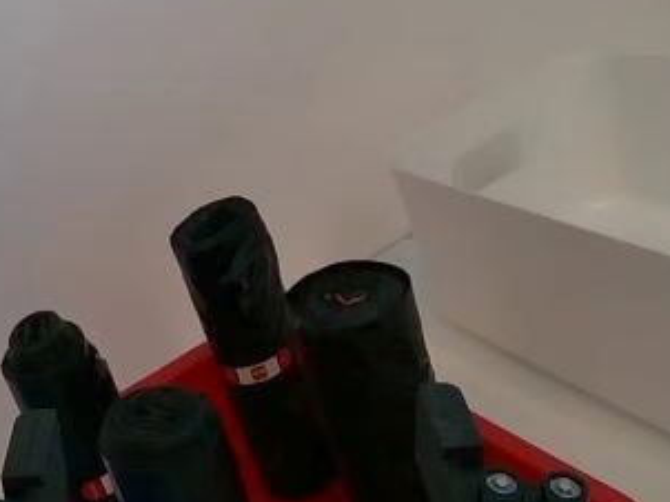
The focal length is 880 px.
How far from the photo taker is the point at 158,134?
1.763 ft

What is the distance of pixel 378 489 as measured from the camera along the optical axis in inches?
13.66

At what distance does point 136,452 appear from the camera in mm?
276

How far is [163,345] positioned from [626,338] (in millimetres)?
287

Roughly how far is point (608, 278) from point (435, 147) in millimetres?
175

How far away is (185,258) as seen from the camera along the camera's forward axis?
1.289 feet

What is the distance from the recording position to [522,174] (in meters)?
0.623

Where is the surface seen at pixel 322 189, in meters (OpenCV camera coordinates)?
(-0.010, -0.044, 0.631)

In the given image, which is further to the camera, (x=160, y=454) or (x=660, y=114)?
(x=660, y=114)

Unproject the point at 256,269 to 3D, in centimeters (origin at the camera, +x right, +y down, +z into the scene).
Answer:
(-3.6, 0.8, 39.9)

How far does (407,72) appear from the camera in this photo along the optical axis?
0.648 meters

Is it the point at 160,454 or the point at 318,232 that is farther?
the point at 318,232

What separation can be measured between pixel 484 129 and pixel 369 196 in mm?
105

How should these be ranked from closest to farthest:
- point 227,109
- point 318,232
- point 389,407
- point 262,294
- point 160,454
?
point 160,454
point 389,407
point 262,294
point 227,109
point 318,232

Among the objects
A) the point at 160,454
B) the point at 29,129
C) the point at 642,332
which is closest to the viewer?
the point at 160,454

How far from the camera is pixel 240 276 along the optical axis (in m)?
0.390

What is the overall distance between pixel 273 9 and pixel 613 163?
10.27 inches

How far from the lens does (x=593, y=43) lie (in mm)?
765

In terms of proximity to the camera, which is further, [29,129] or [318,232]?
[318,232]

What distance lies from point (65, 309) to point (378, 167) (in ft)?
0.833

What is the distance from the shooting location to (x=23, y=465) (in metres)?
0.164

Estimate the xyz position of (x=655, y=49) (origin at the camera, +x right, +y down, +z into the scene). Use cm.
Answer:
(28.6, -18.3, 82.0)

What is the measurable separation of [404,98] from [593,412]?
0.265 m
